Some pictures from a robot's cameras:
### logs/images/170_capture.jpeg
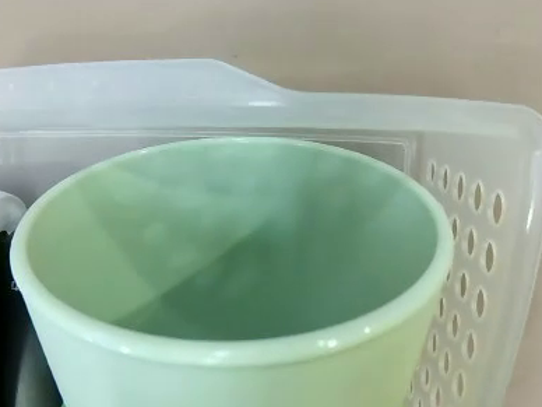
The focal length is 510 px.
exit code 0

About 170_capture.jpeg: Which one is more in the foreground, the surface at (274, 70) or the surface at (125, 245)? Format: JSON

{"answer": "surface at (125, 245)"}

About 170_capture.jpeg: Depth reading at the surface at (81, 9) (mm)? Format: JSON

{"answer_mm": 164}

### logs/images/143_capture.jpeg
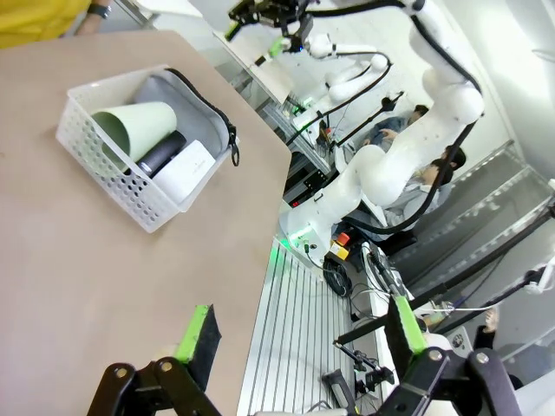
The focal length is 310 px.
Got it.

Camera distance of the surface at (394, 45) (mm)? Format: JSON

{"answer_mm": 2188}

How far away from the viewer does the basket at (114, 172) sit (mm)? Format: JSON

{"answer_mm": 347}

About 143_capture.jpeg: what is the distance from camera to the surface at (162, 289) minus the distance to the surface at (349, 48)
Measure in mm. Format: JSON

{"answer_mm": -1003}

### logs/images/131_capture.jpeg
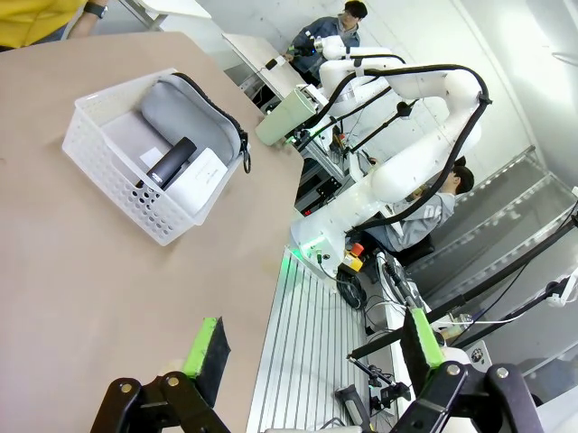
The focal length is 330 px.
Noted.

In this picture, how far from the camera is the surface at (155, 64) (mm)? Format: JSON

{"answer_mm": 653}

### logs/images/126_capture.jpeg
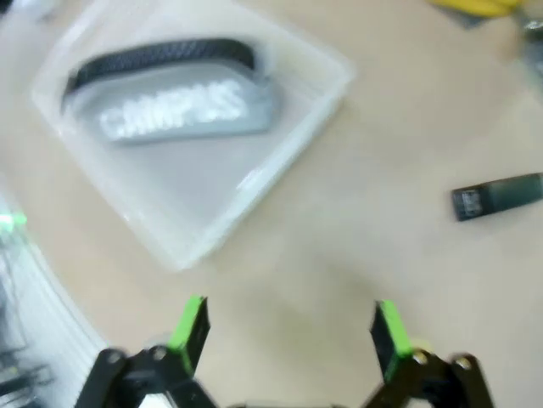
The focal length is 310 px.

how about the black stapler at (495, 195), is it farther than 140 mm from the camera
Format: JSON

{"answer": true}

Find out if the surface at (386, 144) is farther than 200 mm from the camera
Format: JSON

{"answer": true}

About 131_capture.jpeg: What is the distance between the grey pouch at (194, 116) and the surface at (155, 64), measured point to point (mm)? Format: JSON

{"answer_mm": 303}

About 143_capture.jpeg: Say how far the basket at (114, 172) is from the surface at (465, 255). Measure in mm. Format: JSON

{"answer_mm": 2844}

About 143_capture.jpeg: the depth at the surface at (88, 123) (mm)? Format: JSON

{"answer_mm": 308}

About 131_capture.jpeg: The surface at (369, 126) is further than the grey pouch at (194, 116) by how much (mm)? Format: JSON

{"answer_mm": 2061}

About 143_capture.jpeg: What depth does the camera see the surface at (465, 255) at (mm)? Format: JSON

{"answer_mm": 2487}

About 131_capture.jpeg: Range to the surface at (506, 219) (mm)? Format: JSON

{"answer_mm": 2494}

